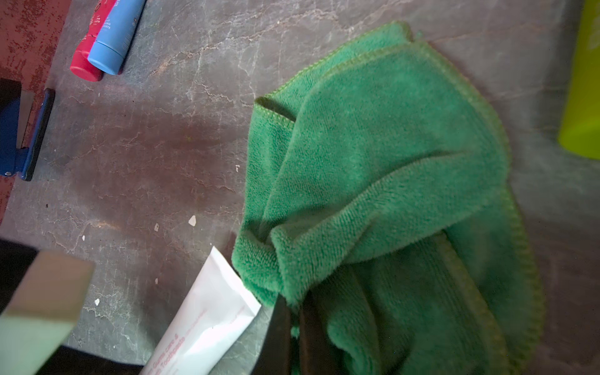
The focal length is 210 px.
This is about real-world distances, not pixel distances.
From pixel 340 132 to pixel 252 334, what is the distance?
13.1 cm

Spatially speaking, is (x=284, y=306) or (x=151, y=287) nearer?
(x=284, y=306)

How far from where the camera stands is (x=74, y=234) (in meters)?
0.268

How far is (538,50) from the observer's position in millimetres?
94

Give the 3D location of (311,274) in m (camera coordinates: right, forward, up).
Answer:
(0.006, 0.082, -0.033)

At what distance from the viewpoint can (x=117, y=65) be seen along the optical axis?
263 millimetres

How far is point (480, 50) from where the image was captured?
0.339 feet

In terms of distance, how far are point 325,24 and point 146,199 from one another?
8.49 inches

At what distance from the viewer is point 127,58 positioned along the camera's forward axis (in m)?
0.269

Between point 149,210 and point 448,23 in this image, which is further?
point 149,210

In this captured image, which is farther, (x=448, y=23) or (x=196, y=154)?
(x=196, y=154)

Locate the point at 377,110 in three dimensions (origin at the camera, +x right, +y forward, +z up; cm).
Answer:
(4.1, 10.6, 3.4)

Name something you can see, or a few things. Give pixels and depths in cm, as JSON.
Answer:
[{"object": "green cloth", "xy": [389, 162], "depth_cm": 10.1}]

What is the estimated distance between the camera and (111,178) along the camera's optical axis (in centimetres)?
24.6

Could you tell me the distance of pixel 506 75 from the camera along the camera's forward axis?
98 mm

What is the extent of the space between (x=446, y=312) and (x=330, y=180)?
0.071 meters

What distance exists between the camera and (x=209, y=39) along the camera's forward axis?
200 millimetres

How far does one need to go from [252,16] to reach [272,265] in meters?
0.189
